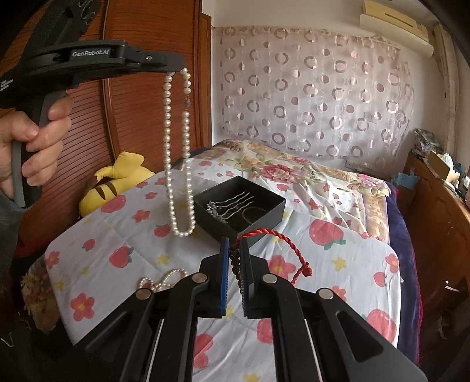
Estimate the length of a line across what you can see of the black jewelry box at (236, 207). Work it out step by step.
Real size ≈ 16.1 cm
Edges: (196, 222), (277, 194)
Apparent size = √((277 − 196)² + (222 − 194)²) = 86 px
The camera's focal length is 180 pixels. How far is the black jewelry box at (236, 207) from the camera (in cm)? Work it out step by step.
Depth = focal length × real size ÷ apparent size = 180 × 16.1 ÷ 86 = 33.7 cm
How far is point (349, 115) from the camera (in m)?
1.46
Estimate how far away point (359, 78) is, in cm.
117.6
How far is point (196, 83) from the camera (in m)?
1.11
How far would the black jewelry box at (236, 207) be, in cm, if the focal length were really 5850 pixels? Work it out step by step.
Depth = focal length × real size ÷ apparent size = 5850 × 16.1 ÷ 86 = 1095.2 cm
